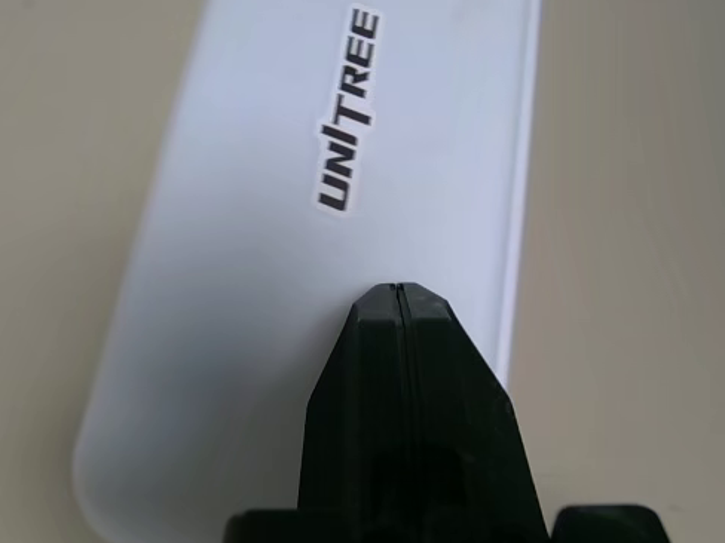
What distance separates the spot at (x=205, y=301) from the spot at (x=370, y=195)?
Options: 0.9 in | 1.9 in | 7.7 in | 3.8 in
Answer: 1.9 in
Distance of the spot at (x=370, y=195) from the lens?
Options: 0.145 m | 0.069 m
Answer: 0.145 m
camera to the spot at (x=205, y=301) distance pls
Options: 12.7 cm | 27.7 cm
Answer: 12.7 cm
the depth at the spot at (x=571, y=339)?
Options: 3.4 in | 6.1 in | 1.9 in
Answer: 6.1 in
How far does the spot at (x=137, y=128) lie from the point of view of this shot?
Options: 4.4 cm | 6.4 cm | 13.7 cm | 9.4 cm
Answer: 13.7 cm
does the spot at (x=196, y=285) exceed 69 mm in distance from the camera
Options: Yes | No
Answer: Yes
